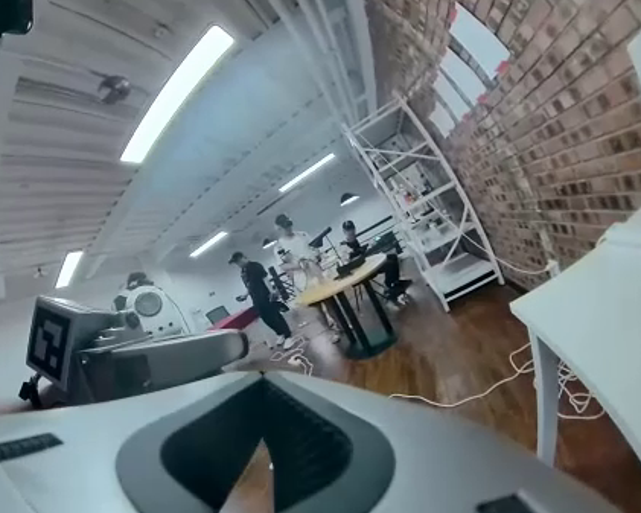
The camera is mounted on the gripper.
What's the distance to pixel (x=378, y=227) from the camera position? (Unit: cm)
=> 463
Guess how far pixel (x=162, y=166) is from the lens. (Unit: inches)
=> 90
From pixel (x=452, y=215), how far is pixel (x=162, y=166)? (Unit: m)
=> 3.53
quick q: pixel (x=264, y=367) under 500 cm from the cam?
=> Yes
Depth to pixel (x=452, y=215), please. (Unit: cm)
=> 256
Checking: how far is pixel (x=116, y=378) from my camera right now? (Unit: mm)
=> 111
